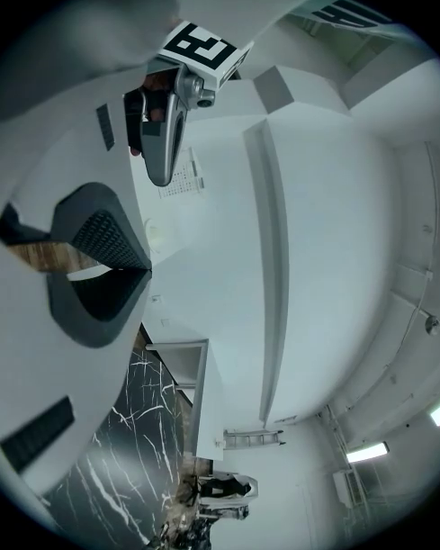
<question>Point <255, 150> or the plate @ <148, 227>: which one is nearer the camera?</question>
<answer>Point <255, 150> and the plate @ <148, 227> differ in depth, and the closer of them is the plate @ <148, 227>.</answer>
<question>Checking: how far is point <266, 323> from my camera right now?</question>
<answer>From the lens, point <266, 323> is about 126.6 centimetres away.</answer>
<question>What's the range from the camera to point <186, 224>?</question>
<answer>In camera coordinates, point <186, 224> has a depth of 96.4 centimetres.</answer>
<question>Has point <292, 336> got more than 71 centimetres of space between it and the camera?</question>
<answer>yes</answer>
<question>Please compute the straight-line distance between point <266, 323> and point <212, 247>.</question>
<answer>Point <266, 323> and point <212, 247> sit about 89.8 centimetres from each other.</answer>
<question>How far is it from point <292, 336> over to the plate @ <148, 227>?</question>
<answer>The distance of point <292, 336> from the plate @ <148, 227> is about 139.6 centimetres.</answer>
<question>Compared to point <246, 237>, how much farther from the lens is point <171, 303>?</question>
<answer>The additional distance from the camera to point <171, 303>, beyond point <246, 237>, is 19.9 centimetres.</answer>
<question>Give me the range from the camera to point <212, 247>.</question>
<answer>Point <212, 247> has a depth from the camera of 102.2 centimetres.</answer>
